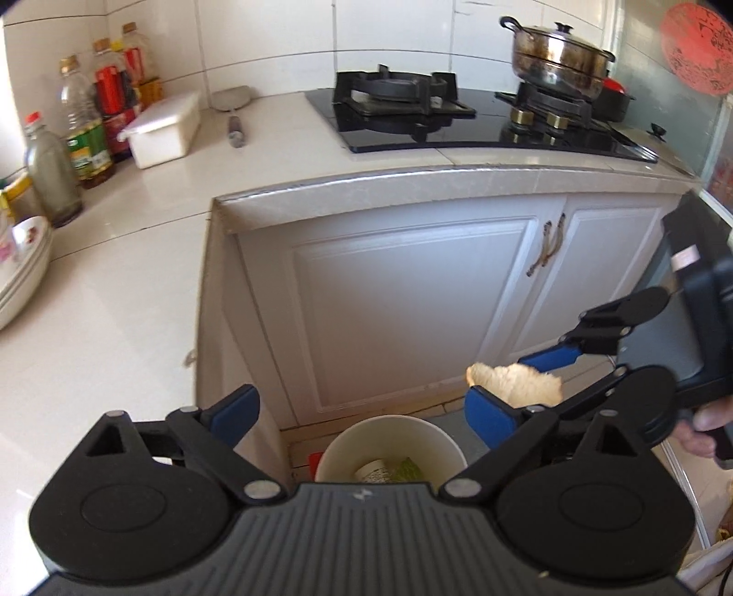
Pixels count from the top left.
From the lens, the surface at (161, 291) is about 9.5 in away.
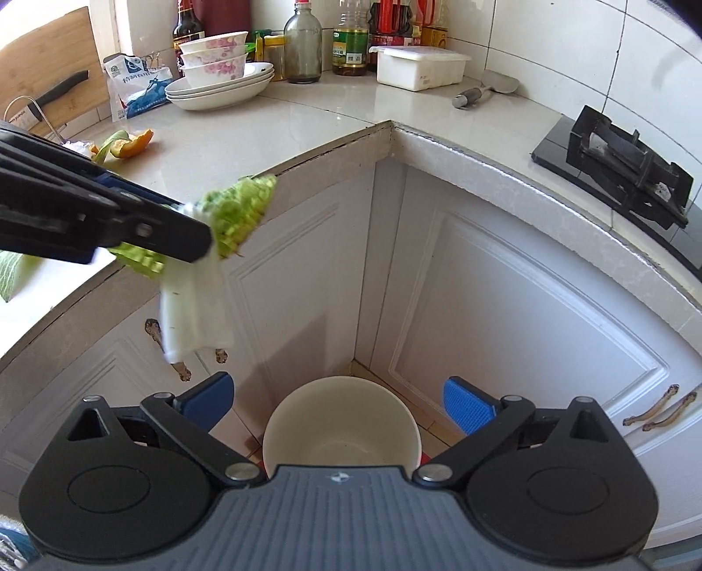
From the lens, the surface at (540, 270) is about 15.4 in away.
